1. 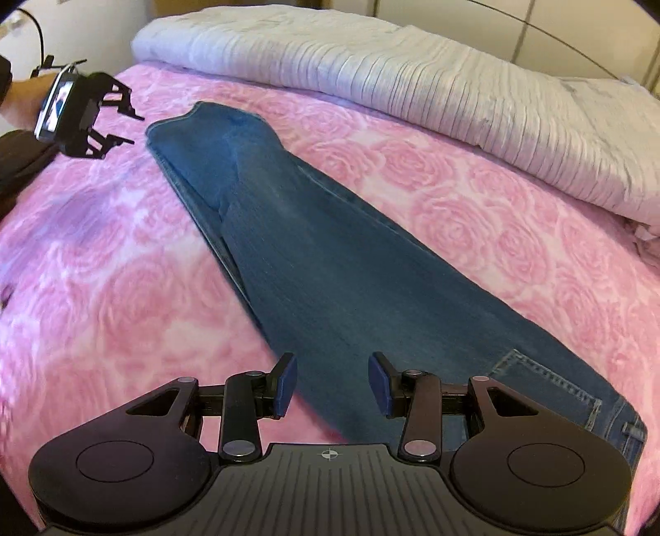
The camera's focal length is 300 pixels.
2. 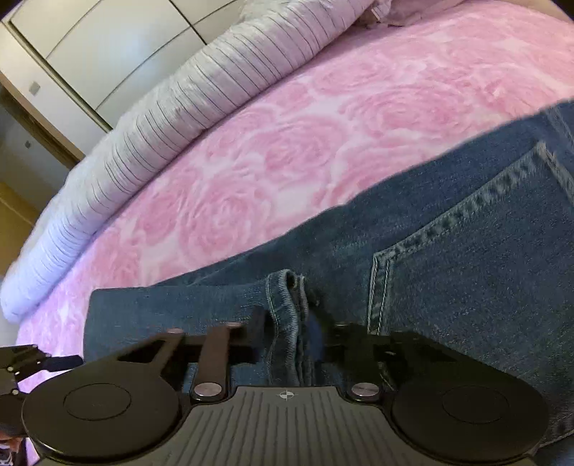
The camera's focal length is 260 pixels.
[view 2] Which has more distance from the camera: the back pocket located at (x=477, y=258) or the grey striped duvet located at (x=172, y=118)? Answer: the grey striped duvet
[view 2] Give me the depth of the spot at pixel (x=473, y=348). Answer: 9.4 cm
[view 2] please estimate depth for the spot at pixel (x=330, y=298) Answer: 14.1 cm
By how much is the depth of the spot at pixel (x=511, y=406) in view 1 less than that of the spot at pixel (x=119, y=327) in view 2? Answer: 15.3 cm
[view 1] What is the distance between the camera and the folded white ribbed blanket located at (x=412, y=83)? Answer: 39.3 cm
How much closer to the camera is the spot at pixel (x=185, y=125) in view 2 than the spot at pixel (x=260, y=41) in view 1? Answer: 7.3 cm
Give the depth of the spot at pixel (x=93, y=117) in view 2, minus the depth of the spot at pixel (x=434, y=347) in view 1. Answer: 96.7 cm
